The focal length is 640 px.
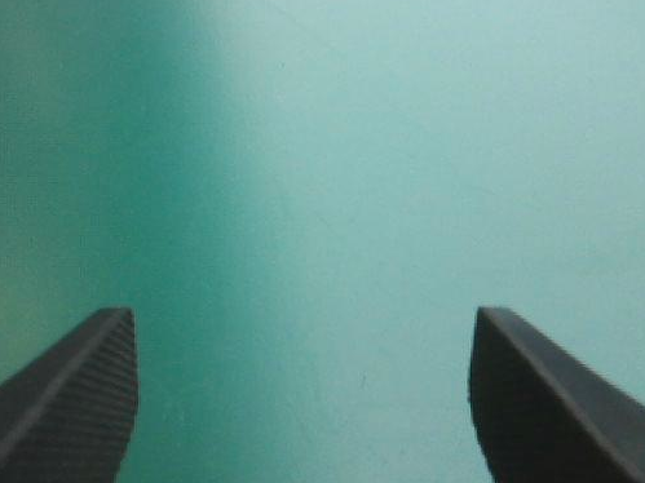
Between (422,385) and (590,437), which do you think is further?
(422,385)

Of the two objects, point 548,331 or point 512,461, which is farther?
point 548,331

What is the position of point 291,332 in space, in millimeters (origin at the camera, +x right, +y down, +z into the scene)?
(-15, 43, 305)

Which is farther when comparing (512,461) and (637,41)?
(637,41)

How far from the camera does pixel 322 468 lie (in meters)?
0.272

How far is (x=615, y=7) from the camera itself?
1.423ft

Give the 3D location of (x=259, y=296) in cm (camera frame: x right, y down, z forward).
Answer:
(-3.1, 2.7, 31.5)

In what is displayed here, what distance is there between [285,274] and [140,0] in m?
0.254

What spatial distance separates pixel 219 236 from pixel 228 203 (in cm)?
2.2

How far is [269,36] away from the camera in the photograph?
1.389 feet

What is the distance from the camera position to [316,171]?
1.176 ft

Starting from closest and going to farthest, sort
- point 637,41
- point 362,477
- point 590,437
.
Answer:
1. point 590,437
2. point 362,477
3. point 637,41

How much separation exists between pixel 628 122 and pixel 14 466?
0.380 metres

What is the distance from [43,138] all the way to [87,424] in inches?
12.47

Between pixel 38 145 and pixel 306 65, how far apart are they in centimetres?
17.2

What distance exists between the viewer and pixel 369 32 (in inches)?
16.72

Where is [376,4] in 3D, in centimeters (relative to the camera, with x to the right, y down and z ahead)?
(3.8, -16.8, 44.1)

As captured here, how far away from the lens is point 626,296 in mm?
314

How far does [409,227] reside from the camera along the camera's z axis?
1.104 ft

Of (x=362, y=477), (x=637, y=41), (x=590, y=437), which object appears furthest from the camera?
(x=637, y=41)

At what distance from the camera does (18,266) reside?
0.325 m

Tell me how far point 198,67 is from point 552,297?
10.00 inches

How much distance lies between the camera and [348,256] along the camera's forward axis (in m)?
0.327
